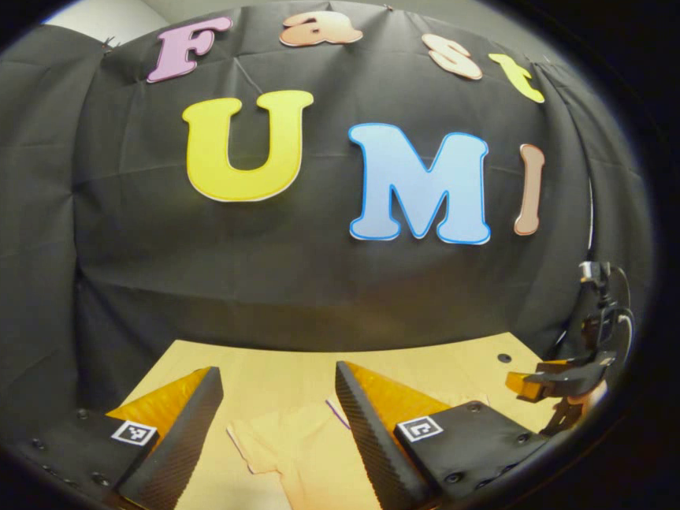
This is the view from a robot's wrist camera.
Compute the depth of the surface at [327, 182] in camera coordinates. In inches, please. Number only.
25.0
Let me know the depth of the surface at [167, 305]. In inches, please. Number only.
23.7
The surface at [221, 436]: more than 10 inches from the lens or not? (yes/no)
Yes
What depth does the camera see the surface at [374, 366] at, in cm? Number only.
64.1
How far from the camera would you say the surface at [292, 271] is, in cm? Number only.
64.2
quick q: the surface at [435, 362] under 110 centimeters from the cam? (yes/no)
Yes
